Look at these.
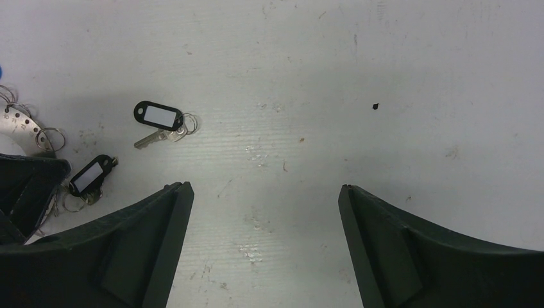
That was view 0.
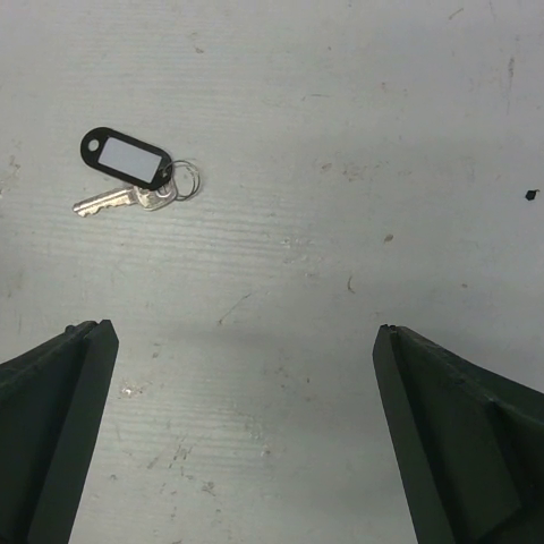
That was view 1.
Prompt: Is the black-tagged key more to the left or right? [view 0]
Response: left

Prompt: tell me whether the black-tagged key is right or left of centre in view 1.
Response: left

